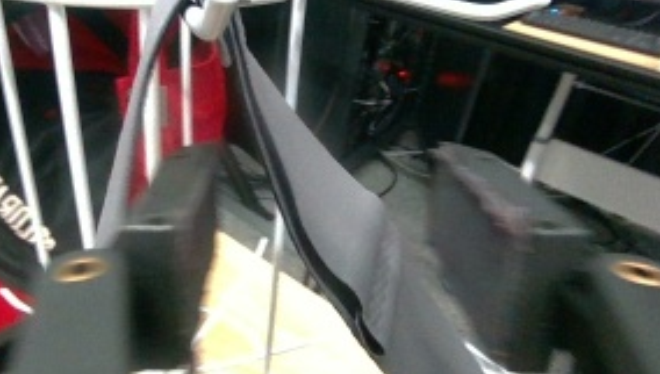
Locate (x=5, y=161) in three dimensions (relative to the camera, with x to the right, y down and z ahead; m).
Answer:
(-0.220, -0.017, 0.318)

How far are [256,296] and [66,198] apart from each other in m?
0.285

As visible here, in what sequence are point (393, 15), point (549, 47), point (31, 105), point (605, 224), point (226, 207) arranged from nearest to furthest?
point (31, 105)
point (549, 47)
point (393, 15)
point (226, 207)
point (605, 224)

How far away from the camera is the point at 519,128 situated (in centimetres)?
204.4

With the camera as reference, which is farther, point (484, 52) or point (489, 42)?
point (484, 52)

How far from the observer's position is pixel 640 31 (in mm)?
1255

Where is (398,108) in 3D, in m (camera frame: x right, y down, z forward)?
(0.263, -0.313, 2.012)

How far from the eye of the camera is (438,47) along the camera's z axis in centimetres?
197.9

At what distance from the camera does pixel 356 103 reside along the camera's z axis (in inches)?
68.11

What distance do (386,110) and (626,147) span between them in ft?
2.604

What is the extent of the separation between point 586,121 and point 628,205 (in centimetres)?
40.4

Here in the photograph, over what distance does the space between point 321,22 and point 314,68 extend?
0.157 m

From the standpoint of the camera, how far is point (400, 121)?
2.118 m

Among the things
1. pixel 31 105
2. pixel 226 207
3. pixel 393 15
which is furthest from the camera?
pixel 226 207

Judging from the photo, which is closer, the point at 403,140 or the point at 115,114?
the point at 115,114

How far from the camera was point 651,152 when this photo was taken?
1736 millimetres

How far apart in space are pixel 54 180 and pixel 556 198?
1961 millimetres

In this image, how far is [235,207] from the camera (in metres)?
1.656

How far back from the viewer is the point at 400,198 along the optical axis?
1.885 m

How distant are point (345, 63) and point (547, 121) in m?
0.618

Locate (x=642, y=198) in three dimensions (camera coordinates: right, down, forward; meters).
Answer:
(0.854, 0.029, 1.489)

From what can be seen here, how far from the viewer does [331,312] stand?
1.871 ft

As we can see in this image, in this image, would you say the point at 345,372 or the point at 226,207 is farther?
the point at 226,207
